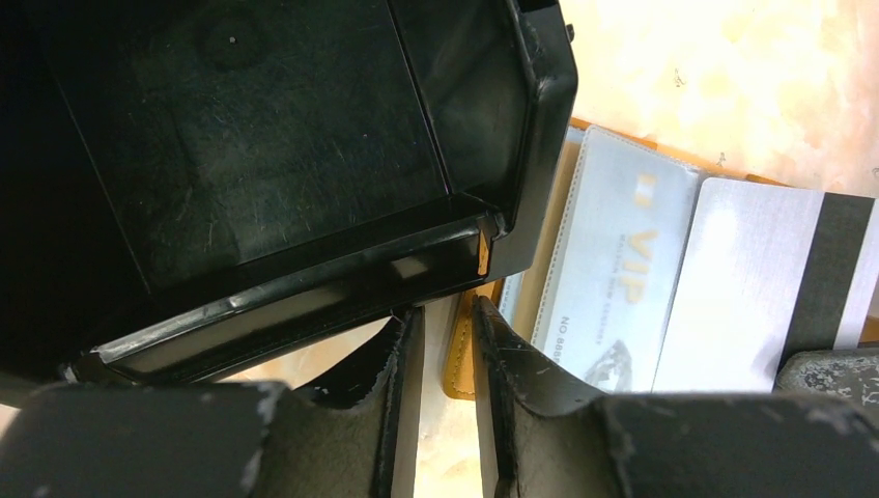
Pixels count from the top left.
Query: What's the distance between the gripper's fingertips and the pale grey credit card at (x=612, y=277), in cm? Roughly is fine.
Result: 6
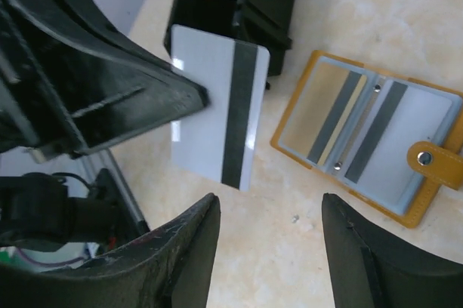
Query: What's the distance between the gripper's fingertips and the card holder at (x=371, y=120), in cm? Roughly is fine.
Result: 15
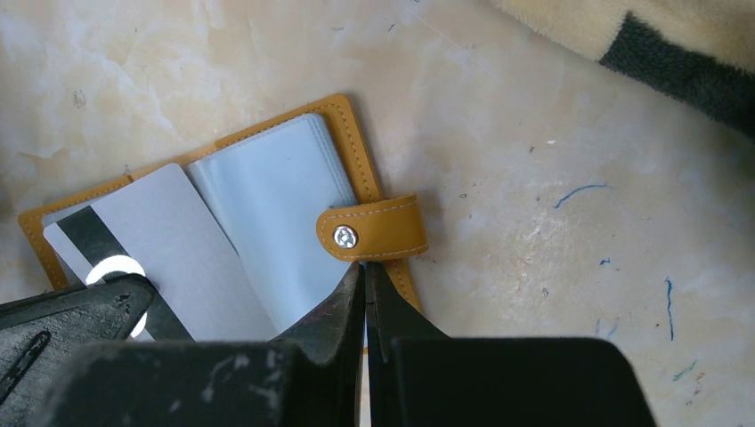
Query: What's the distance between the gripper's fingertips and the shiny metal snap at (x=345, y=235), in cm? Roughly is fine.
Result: 2
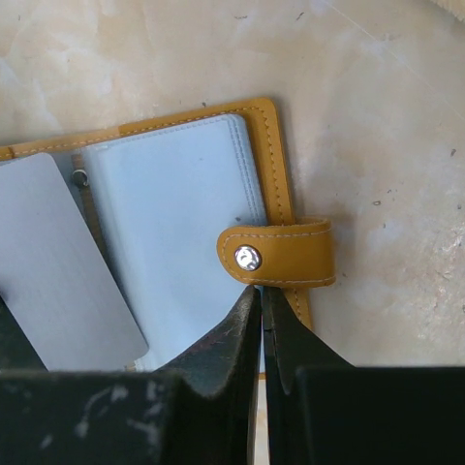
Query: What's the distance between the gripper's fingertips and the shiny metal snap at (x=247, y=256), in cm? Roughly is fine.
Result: 2
